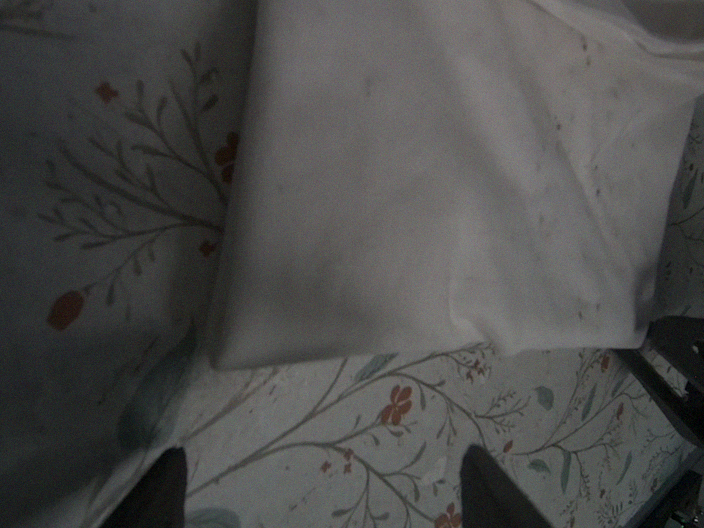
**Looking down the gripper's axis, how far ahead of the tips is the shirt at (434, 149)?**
5.0 cm.

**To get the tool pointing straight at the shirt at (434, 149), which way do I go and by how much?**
Right: 3.2 cm / up: 5.5 cm.

